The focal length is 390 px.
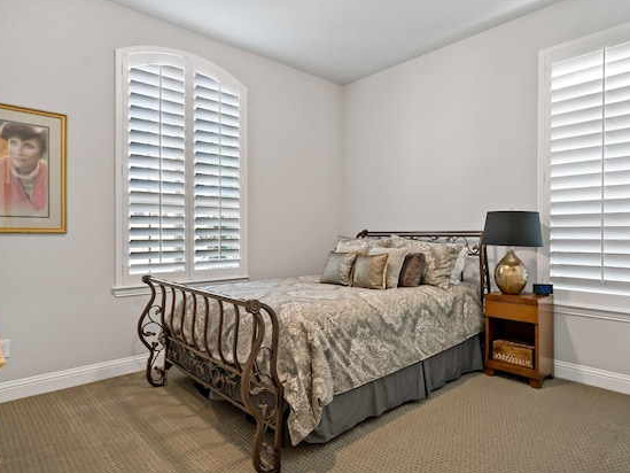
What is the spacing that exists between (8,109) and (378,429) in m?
3.25

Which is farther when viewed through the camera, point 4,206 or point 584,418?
point 4,206

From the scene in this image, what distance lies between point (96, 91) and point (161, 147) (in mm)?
611

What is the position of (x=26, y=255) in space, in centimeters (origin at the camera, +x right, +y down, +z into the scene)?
(-205, 14, 291)

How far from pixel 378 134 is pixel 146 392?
3.44 m

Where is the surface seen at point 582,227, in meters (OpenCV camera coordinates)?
(2.05, -0.07, 2.93)

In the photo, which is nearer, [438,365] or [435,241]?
[438,365]

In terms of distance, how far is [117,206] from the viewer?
10.8ft

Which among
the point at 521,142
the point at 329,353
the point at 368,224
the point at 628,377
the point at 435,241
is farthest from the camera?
the point at 368,224

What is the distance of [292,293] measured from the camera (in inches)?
113

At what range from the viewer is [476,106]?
3627 mm

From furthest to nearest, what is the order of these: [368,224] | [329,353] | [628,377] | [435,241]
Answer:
[368,224] > [435,241] > [628,377] > [329,353]

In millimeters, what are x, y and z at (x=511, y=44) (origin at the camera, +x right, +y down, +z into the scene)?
(1717, -1679, 3378)

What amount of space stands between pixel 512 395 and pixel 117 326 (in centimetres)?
311

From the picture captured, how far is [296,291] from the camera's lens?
2991mm

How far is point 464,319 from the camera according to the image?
3.14 metres

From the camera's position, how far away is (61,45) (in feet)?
9.97

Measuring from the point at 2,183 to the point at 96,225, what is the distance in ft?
2.09

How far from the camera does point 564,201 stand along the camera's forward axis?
119 inches

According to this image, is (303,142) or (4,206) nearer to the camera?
(4,206)

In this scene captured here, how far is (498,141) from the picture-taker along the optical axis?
3.48 meters

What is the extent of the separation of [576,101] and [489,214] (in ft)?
3.59

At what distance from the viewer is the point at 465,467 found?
6.28ft
